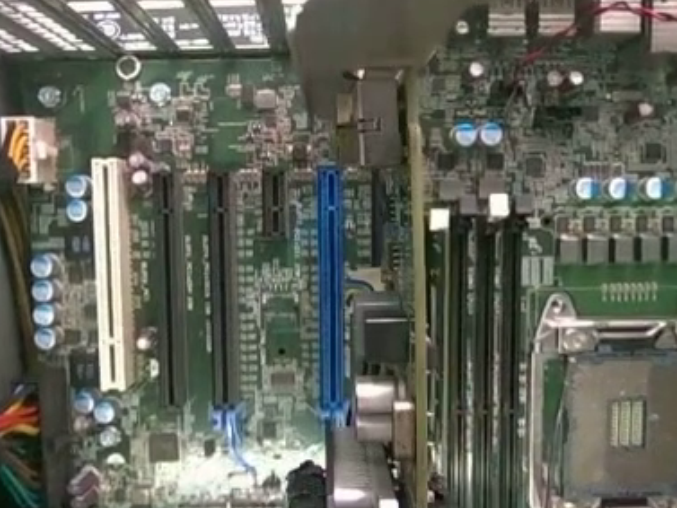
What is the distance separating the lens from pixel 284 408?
0.27 metres

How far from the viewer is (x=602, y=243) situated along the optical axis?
26.6 centimetres

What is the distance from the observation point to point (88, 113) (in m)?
0.27

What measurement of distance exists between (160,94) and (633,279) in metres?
0.19

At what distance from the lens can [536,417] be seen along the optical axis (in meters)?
0.28

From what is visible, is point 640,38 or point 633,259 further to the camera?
point 633,259

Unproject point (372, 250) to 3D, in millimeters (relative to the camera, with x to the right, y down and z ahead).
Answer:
(13, -1, 269)

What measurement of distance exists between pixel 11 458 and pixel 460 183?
0.610 ft

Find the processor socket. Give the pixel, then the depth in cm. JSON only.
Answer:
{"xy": [629, 419], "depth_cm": 27.5}

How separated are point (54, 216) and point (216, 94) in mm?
77

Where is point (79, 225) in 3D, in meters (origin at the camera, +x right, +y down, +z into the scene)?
(-0.098, -0.011, 0.266)

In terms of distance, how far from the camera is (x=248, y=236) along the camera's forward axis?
0.886 ft

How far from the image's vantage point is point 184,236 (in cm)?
26.9

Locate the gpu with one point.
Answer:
[413, 374]

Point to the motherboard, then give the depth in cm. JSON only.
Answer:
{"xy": [273, 354], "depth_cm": 27.2}

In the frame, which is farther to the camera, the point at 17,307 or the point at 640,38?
the point at 17,307

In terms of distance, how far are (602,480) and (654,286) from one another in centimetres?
7.9

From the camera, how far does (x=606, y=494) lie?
276 millimetres

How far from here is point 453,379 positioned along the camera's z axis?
0.27 m
